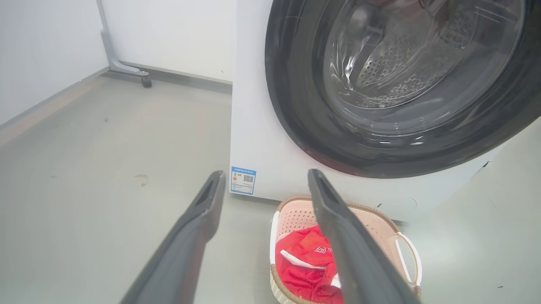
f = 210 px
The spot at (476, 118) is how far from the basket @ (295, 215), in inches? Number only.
16.4
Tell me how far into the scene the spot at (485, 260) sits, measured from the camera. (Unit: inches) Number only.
25.4
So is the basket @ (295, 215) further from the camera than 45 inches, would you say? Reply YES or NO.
NO
